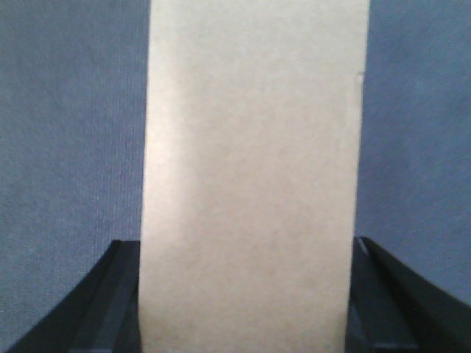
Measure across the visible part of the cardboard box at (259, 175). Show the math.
True span ≈ 4.5 cm
Opposite edges: (144, 171), (356, 180)
Span in pixels = sqrt((356 - 144)^2 + (180 - 171)^2) = 212 px
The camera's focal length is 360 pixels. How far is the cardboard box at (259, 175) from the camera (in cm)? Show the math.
Depth = focal length * true span / span in pixels = 360 * 4.5 / 212 = 7.6 cm
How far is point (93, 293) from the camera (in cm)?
7.8
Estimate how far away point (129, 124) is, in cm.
26.0
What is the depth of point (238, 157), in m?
0.077
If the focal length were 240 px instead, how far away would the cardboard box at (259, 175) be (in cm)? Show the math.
Depth = focal length * true span / span in pixels = 240 * 4.5 / 212 = 5.1 cm
